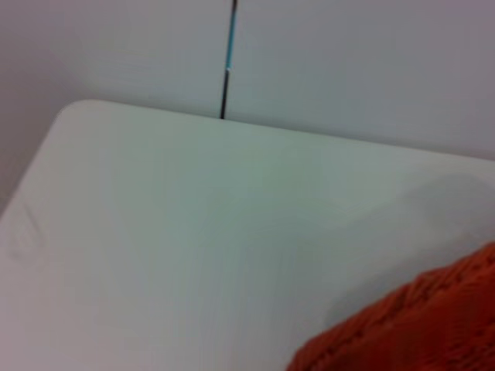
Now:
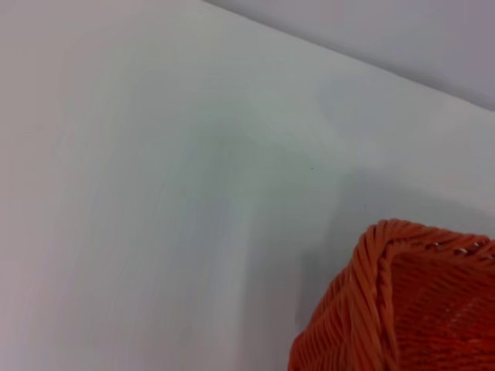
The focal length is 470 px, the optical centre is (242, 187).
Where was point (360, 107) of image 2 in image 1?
[429, 188]
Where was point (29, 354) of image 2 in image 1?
out of view
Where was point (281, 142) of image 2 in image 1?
[355, 233]
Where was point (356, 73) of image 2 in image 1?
[419, 156]
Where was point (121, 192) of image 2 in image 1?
[211, 301]
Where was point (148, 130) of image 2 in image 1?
[228, 240]
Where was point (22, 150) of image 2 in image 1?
[123, 275]
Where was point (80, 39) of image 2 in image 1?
[163, 173]
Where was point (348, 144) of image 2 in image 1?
[424, 224]
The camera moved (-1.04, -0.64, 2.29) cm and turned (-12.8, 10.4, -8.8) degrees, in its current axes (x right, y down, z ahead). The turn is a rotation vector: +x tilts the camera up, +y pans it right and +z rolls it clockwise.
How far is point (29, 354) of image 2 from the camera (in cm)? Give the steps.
Match in image 1: out of view, so can't triangulate
Depth by eye ~ 26.7 cm
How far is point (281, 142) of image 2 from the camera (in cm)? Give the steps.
Match in image 1: (355, 233)
Lens distortion: small
With the camera's turn undone = (355, 233) rotated by (12.8, -10.4, 8.8) degrees = (267, 138)
Parallax in x = 267 - 281 = -14 px
Pixels from centre = 267 - 242 = 25 px
Depth = (focal length * move right - pixels from centre * move ahead) / parallax = (470 * (-1.04) - 25 * 2.29) / (-14) = (-488.8 - 57.25) / (-14) = -546.05 / (-14) = 39.0 cm
